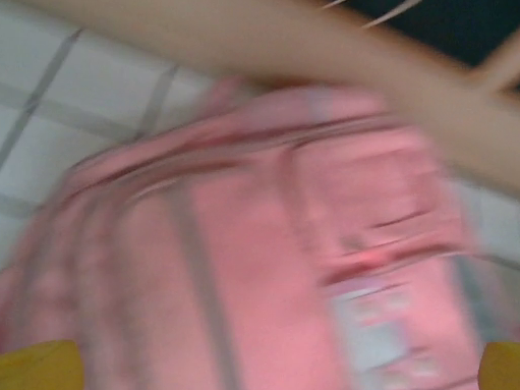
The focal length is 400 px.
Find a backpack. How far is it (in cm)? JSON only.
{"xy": [266, 280], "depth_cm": 30.6}
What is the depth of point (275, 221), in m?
0.33
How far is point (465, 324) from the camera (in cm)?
36.3
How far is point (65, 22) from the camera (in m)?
0.41
